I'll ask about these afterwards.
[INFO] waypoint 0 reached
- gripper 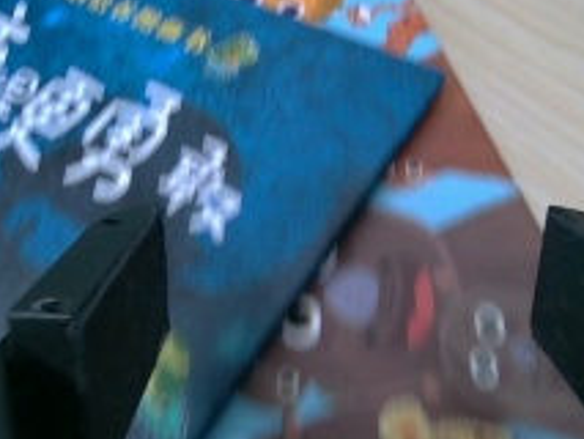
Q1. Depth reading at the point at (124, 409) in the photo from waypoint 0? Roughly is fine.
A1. 3 inches.

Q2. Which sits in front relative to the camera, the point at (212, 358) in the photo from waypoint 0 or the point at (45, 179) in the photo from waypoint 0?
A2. The point at (212, 358) in the photo from waypoint 0.

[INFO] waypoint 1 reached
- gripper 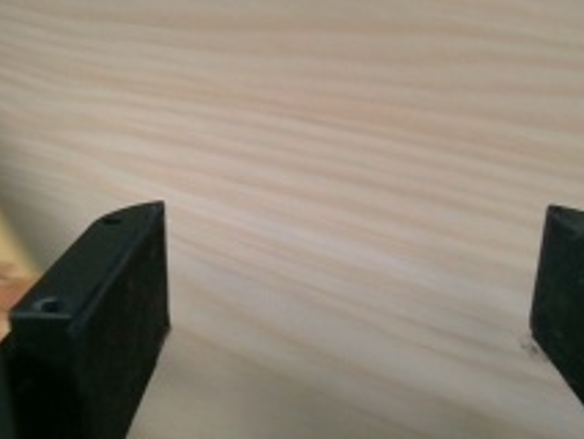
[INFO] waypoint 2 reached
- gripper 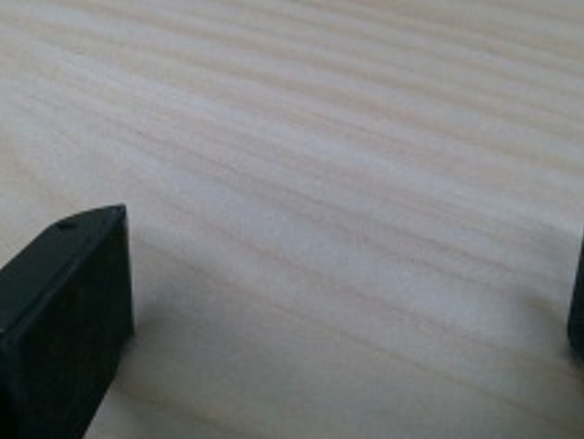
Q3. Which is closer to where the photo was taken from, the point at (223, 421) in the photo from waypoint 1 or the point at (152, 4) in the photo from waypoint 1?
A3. The point at (223, 421) in the photo from waypoint 1.

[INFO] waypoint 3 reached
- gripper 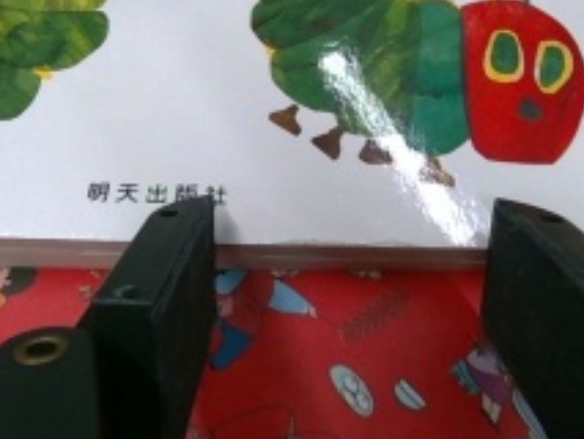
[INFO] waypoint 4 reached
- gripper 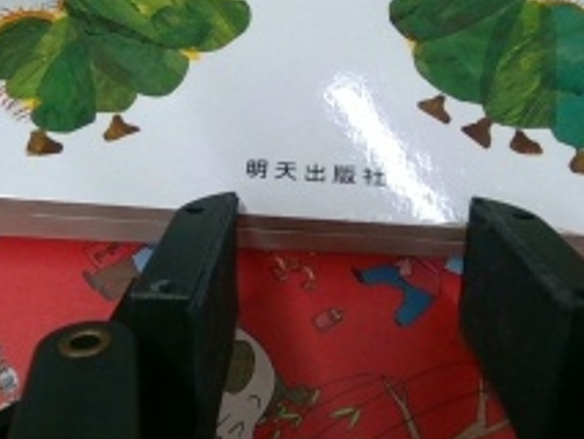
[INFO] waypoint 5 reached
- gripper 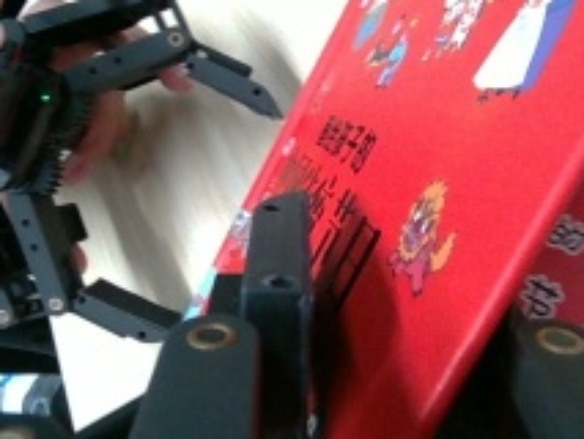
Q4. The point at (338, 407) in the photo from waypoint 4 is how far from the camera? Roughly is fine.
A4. 4 inches.

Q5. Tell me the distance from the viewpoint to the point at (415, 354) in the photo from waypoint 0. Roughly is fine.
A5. 5 inches.

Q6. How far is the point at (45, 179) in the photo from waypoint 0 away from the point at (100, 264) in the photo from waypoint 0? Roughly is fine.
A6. 3 inches.

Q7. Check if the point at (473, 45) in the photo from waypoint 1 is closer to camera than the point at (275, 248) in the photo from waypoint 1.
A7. No.

